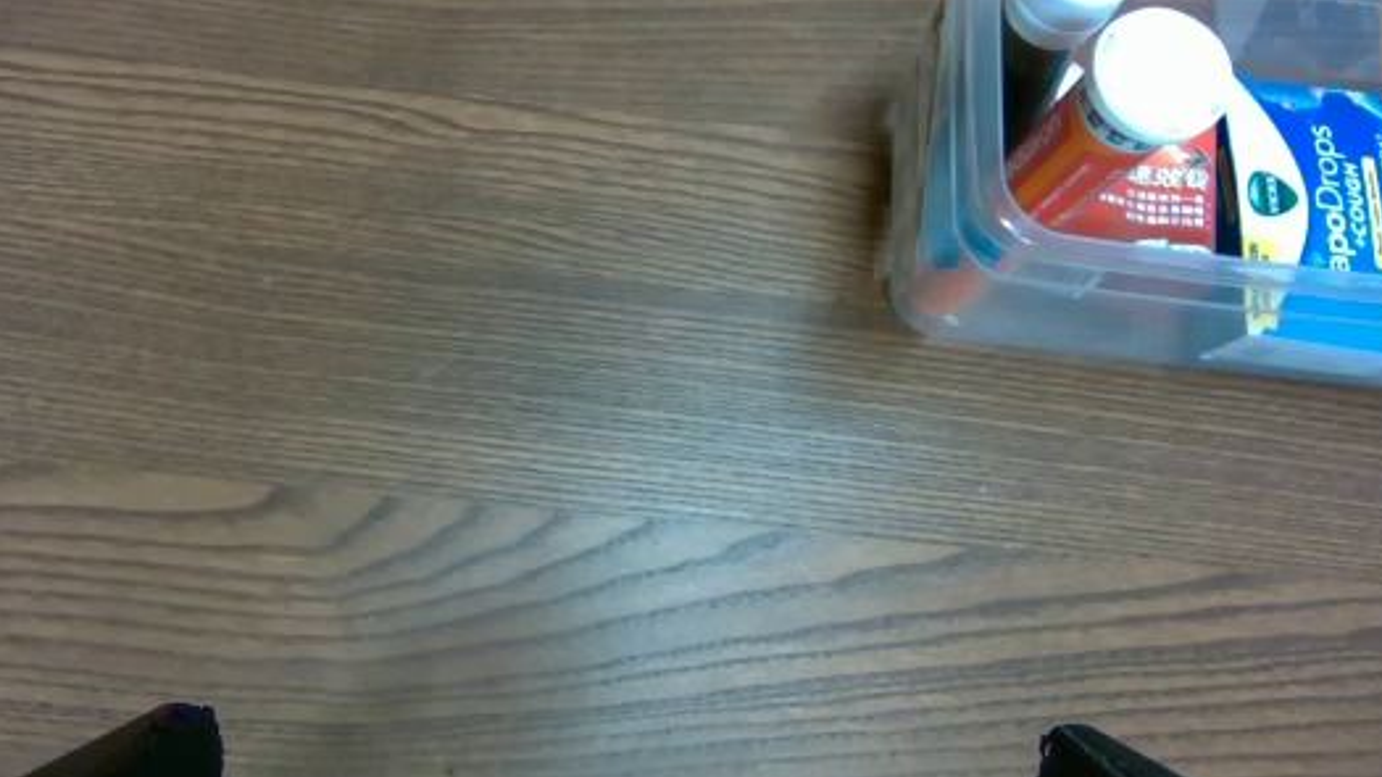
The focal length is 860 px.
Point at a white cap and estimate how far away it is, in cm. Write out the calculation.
Position in the image: (1162, 82)
Endpoints: (1095, 45), (1225, 109)
Apparent size = √((1225 - 1095)² + (109 - 45)²) = 145 px
True size ≈ 3.4 cm
Depth = focal length × true size / apparent size = 860 × 3.4 / 145 = 20.2 cm
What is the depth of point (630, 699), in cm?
29.7
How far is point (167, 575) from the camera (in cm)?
29.3
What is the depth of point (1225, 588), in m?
0.324
